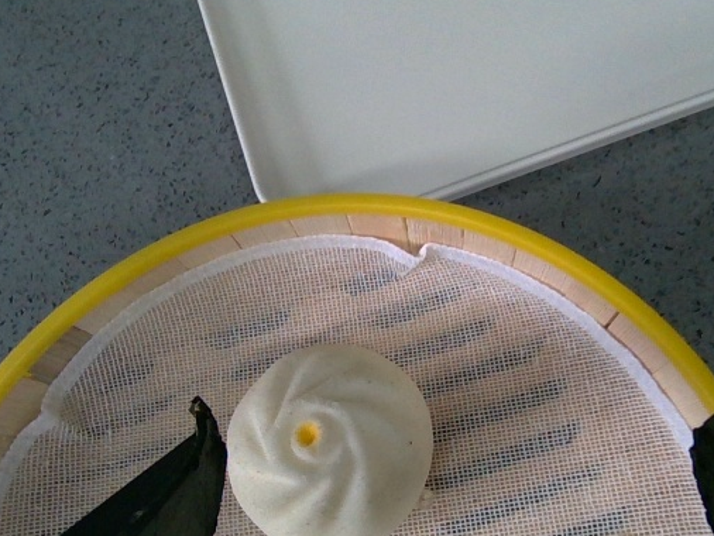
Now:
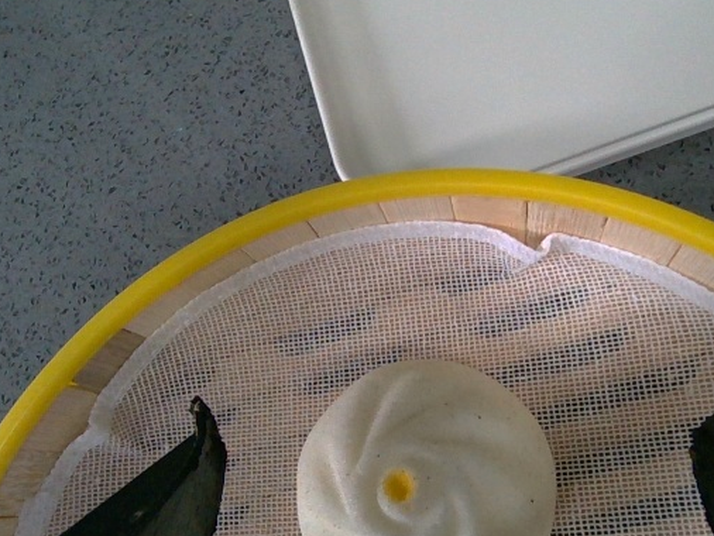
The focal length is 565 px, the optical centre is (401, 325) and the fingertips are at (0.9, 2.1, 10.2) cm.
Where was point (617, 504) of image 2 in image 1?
[484, 452]
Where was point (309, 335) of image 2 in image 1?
[235, 331]
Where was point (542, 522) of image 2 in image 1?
[420, 460]
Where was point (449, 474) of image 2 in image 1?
[345, 424]
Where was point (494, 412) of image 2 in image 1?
[381, 378]
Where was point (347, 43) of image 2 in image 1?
[265, 85]
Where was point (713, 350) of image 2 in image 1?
[550, 330]
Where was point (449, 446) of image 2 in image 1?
[346, 403]
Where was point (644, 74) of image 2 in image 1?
[511, 117]
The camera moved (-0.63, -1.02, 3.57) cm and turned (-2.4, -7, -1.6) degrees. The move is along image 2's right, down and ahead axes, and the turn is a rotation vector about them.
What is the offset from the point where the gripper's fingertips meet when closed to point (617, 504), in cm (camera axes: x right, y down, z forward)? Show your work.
Same point in image 1: (484, 452)
Lens distortion: small
With the camera's turn undone = (484, 452) rotated by (2.4, 7, 1.6) degrees = (552, 434)
Parallax in y = 434 - 504 = -70 px
Pixels from centre = 434 - 325 = 109 px
Depth = (focal length · move down - pixels from centre · move ahead) / parallax = (565 · (-1.02) - 109 · 3.57) / (-70) = (-576.3 - 389.13) / (-70) = -965.43 / (-70) = 13.8 cm
Right of the camera = (x - centre x) · depth / focal length = (617 - 401) · 13.8 / 565 = 5.3 cm
Down from the camera = (y - centre y) · depth / focal length = (504 - 325) · 13.8 / 565 = 4.4 cm
Offset = (right, down, depth) - fingertips = (5.3, 4.4, 13.8) - (0.9, 2.1, 10.2) = (4.4, 2.3, 3.6) cm
Would the fingertips close on that exact spot? no
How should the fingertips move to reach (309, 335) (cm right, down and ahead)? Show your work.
Same point in image 1: (235, 331)
Lens distortion: small
With the camera's turn undone = (235, 331) rotated by (2.4, 7, 1.6) degrees = (308, 304)
Parallax in y = 304 - 335 = -31 px
Pixels from centre = 304 - 325 = -21 px
Depth = (focal length · move down - pixels from centre · move ahead) / parallax = (565 · (-1.02) - (-21) · 3.57) / (-31) = (-576.3 - (-74.97)) / (-31) = -501.33 / (-31) = 16.2 cm
Right of the camera = (x - centre x) · depth / focal length = (309 - 401) · 16.2 / 565 = -2.6 cm
Down from the camera = (y - centre y) · depth / focal length = (335 - 325) · 16.2 / 565 = 0.3 cm
Offset = (right, down, depth) - fingertips = (-2.6, 0.3, 16.2) - (0.9, 2.1, 10.2) = (-3.5, -1.8, 6.0) cm
Would the fingertips close on that exact spot? no
